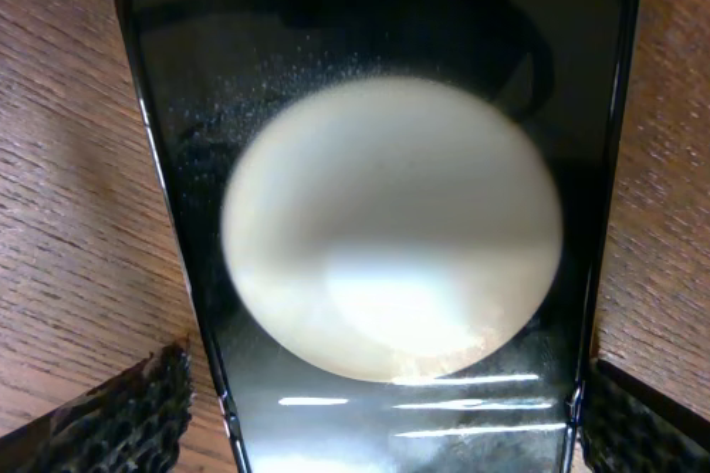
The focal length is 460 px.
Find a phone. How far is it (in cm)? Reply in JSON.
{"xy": [250, 33], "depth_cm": 7.3}
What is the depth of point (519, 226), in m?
0.08
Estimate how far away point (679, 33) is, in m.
0.07
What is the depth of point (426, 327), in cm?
9.0
